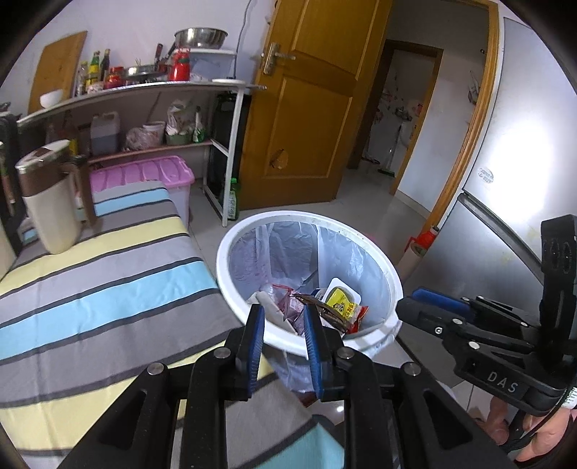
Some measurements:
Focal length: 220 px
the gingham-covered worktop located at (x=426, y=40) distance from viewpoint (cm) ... not found
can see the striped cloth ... true
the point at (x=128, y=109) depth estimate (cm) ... 76.3
